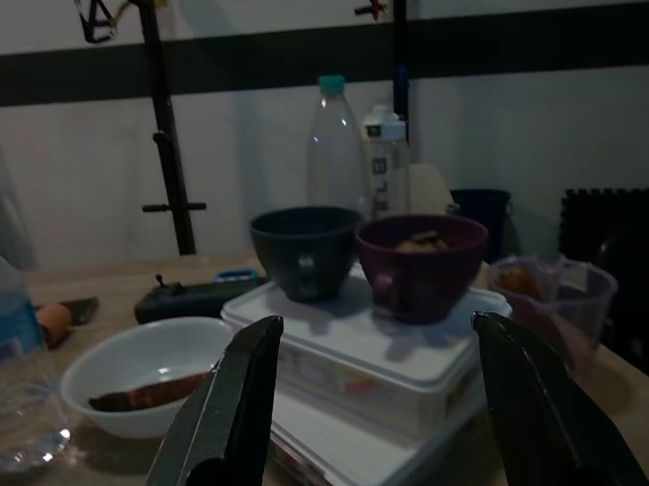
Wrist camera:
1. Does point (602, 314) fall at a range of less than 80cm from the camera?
Yes.
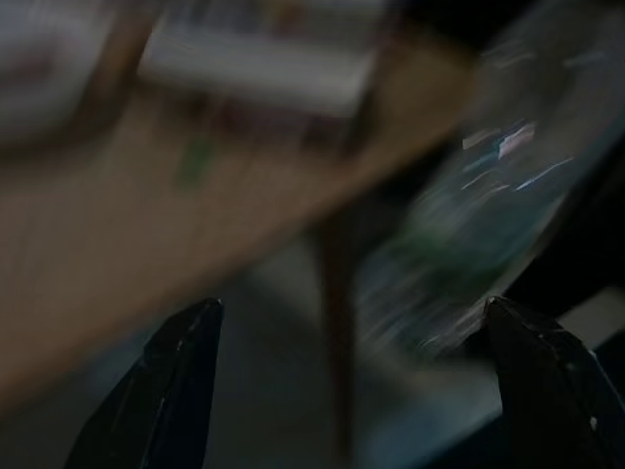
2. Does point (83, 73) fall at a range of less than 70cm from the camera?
Yes.
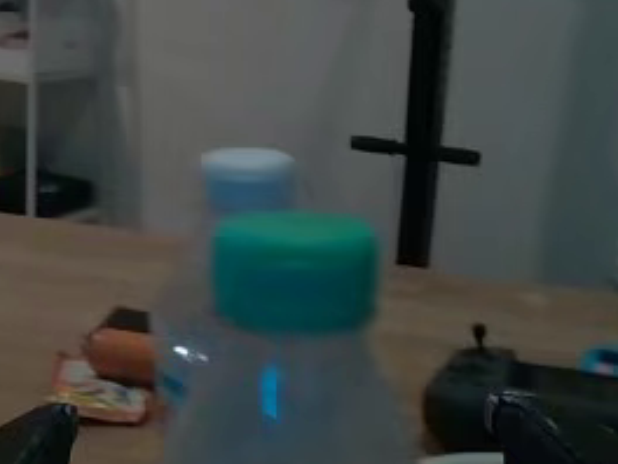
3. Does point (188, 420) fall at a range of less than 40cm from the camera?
Yes.
